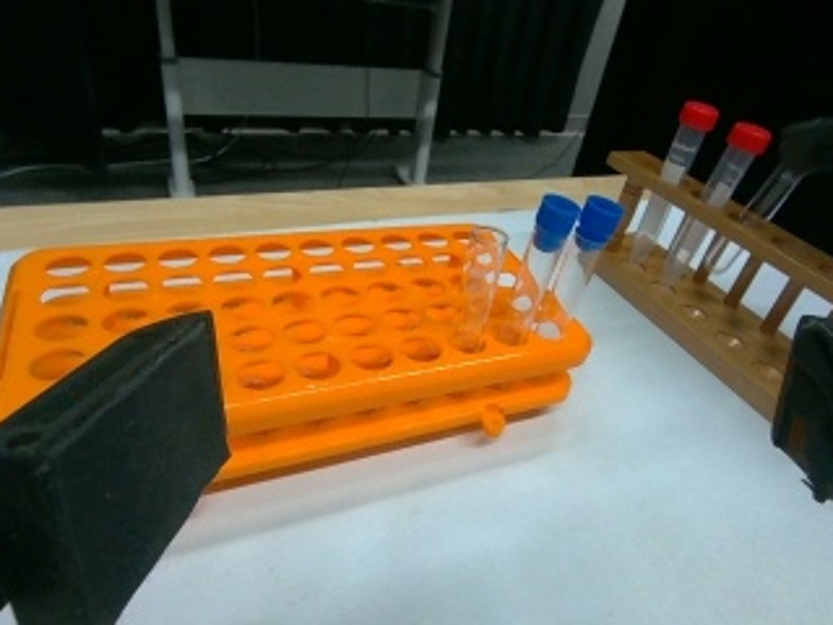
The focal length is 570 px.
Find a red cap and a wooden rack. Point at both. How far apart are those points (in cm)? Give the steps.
Red cap: pixel (698, 113), depth ≈ 34.6 cm
Wooden rack: pixel (735, 339), depth ≈ 36.0 cm
Difference in the image plane ≈ 14.3 cm
Depth difference = 36.0 − 34.6 = 1.4 cm
Total distance = √(difference in the image plane² + depth difference²) = √(14.3² + 1.4²) = 14.4 cm
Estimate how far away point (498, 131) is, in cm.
254.5
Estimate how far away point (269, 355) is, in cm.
22.7
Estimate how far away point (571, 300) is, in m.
0.255
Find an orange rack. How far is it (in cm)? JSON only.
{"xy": [350, 381], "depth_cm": 22.2}
